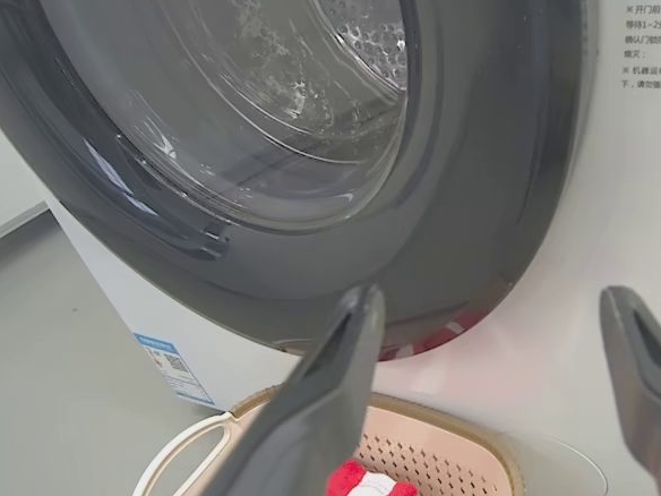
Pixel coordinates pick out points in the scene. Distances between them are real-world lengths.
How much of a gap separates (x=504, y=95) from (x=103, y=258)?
0.458 metres

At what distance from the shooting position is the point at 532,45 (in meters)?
0.217

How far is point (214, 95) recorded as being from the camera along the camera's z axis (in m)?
0.455

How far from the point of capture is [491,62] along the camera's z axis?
23.1 cm

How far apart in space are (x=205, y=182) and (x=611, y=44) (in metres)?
0.319

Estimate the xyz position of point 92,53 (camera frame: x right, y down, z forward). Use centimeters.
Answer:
(-16.9, -14.0, 46.4)

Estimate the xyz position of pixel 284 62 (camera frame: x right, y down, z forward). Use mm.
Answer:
(-28, -123, 400)

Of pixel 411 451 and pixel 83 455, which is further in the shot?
pixel 83 455

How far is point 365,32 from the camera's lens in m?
0.345

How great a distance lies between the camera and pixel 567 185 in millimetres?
273

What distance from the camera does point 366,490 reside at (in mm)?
467

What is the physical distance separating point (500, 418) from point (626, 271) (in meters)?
0.176

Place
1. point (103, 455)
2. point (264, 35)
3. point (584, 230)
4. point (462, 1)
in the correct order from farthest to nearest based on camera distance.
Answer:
point (103, 455)
point (264, 35)
point (584, 230)
point (462, 1)

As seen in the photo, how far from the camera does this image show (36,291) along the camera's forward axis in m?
1.126

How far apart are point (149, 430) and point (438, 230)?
562mm

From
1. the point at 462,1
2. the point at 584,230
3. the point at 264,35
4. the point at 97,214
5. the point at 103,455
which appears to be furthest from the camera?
the point at 103,455

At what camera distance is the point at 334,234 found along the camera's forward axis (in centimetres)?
36.4

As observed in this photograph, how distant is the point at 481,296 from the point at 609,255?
7.5cm

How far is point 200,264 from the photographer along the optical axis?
46.5 centimetres

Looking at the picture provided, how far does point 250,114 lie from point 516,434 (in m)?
0.315

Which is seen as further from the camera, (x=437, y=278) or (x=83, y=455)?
(x=83, y=455)

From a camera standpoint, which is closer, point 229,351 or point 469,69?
point 469,69

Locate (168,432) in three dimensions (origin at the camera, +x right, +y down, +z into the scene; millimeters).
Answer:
(-193, 223, 712)
